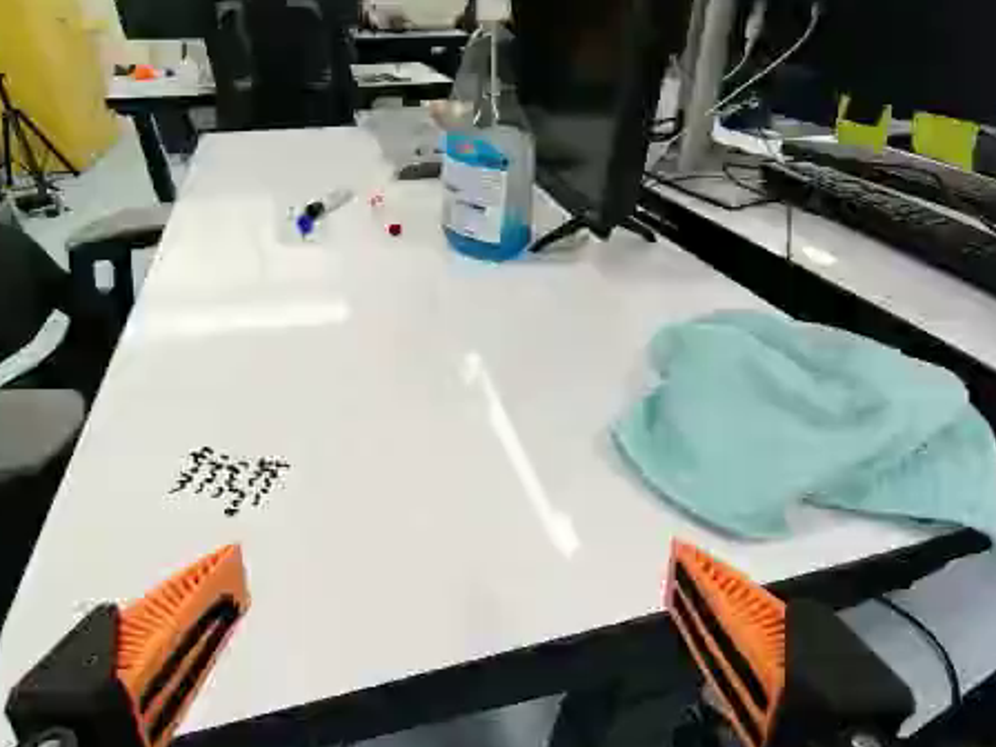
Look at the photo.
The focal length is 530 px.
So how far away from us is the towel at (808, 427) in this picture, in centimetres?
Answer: about 32.7cm
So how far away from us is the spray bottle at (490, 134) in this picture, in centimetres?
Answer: about 52.7cm
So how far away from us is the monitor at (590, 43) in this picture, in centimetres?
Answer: about 49.6cm
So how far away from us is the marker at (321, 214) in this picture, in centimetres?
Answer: about 69.5cm
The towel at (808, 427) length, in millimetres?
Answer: about 227mm
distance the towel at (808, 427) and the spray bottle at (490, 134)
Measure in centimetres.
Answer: about 40.1cm
